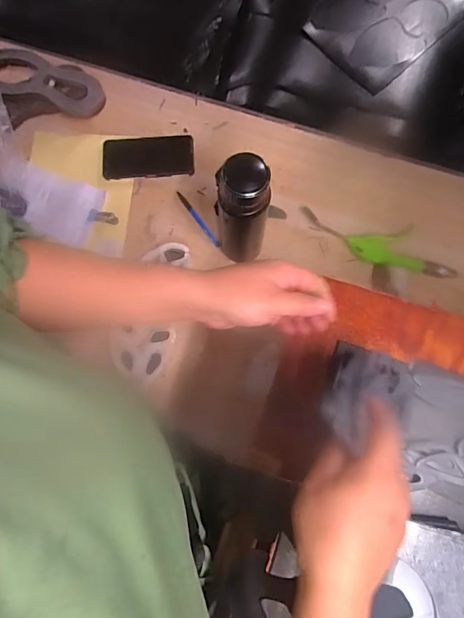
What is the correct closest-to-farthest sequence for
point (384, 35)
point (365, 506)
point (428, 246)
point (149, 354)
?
point (365, 506) → point (149, 354) → point (428, 246) → point (384, 35)

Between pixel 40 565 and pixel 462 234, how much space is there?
788 mm

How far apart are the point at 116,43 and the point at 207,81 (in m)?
0.300

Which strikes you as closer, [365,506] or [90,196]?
[365,506]

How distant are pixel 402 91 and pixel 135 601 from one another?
108.9 centimetres

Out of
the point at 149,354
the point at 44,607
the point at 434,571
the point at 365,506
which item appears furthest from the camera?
the point at 149,354

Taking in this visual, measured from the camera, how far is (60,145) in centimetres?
79.3

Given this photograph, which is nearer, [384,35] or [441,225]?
[441,225]

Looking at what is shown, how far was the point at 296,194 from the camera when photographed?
77.9cm

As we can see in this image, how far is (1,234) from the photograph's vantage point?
345 millimetres

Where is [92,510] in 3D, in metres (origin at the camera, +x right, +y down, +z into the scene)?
(-0.073, 0.105, 0.215)

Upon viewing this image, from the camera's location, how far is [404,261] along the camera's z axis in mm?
725

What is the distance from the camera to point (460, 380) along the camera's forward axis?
42.0 cm

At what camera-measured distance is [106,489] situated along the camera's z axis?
227 millimetres

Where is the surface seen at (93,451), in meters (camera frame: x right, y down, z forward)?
(-0.079, 0.080, 0.233)

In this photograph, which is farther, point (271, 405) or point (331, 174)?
point (331, 174)

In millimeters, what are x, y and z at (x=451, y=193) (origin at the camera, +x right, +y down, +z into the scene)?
(403, -212, 779)

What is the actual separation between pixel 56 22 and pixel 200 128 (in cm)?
62.3

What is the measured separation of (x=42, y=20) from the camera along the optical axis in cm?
108.6

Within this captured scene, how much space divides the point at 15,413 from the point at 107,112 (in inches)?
28.62

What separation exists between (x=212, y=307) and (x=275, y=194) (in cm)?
48.0

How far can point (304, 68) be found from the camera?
0.956 meters

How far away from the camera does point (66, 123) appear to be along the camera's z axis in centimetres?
79.2
